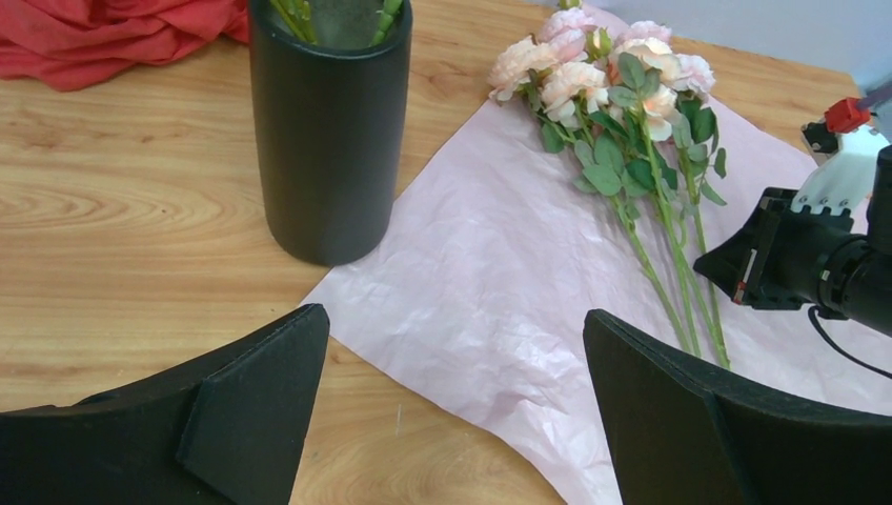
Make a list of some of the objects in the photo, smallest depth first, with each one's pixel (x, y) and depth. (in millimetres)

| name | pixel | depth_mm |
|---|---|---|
| black cylindrical vase | [329, 116] | 216 |
| pink wrapping paper | [481, 286] | 393 |
| green plant stem | [716, 332] | 436 |
| green plant stem | [650, 273] | 440 |
| pink artificial flower | [569, 80] | 440 |
| pink artificial flower | [509, 72] | 442 |
| pink artificial flower | [654, 53] | 442 |
| pink artificial flower | [660, 108] | 459 |
| pink artificial flower | [570, 45] | 468 |
| pink artificial flower | [696, 76] | 480 |
| pink artificial flower | [640, 29] | 506 |

